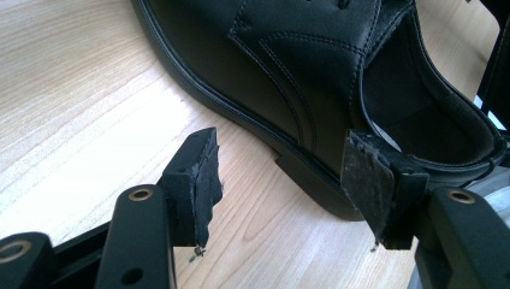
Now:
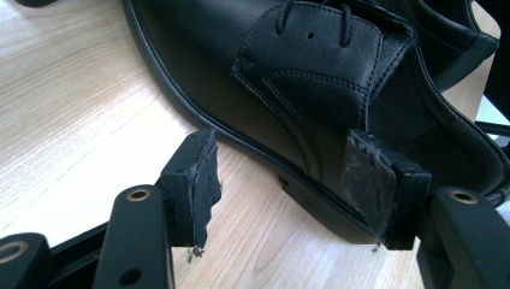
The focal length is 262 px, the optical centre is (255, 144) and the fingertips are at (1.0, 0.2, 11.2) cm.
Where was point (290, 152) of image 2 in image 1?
[284, 120]
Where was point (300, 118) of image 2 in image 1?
[295, 81]
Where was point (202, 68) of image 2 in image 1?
[200, 31]
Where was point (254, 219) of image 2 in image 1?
[245, 190]
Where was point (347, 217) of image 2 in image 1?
[338, 190]
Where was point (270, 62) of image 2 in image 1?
[267, 24]
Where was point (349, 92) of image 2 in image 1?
[345, 53]
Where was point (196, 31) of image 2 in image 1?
out of view
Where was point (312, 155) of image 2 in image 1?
[306, 123]
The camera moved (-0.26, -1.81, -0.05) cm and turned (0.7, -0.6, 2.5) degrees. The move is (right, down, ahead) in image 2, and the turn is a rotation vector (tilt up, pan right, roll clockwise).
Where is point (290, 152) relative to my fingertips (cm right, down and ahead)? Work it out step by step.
Same point in image 1: (284, 120)
Lens distortion: small
Corrected for the turn = (284, 120) rotated by (-0.7, 0.6, -2.5) degrees = (286, 122)
Parallax in y = 122 - 152 = -30 px
Pixels from centre = 122 - 144 = -22 px
Depth = (focal length * move down - pixels from centre * move ahead) / parallax = (262 * (-1.81) - (-22) * (-0.05)) / (-30) = (-474.22 - 1.1) / (-30) = -475.32 / (-30) = 15.8 cm
Right of the camera = (x - centre x) * depth / focal length = (290 - 255) * 15.8 / 262 = 2.1 cm
Down from the camera = (y - centre y) * depth / focal length = (152 - 144) * 15.8 / 262 = 0.5 cm
Offset = (right, down, depth) - fingertips = (2.1, 0.5, 15.8) - (1.0, 0.2, 11.2) = (1.1, 0.3, 4.6) cm
Would closing now pinch that exact spot? no
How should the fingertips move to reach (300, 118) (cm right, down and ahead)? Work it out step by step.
Same point in image 1: (295, 81)
Lens distortion: small
Corrected for the turn = (295, 81) rotated by (-0.7, 0.6, -2.5) degrees = (295, 83)
Parallax in y = 83 - 118 = -35 px
Pixels from centre = 83 - 144 = -61 px
Depth = (focal length * move down - pixels from centre * move ahead) / parallax = (262 * (-1.81) - (-61) * (-0.05)) / (-35) = (-474.22 - 3.05) / (-35) = -477.27 / (-35) = 13.6 cm
Right of the camera = (x - centre x) * depth / focal length = (300 - 255) * 13.6 / 262 = 2.3 cm
Down from the camera = (y - centre y) * depth / focal length = (118 - 144) * 13.6 / 262 = -1.3 cm
Offset = (right, down, depth) - fingertips = (2.3, -1.3, 13.6) - (1.0, 0.2, 11.2) = (1.3, -1.5, 2.4) cm
Would closing now pinch that exact spot? no
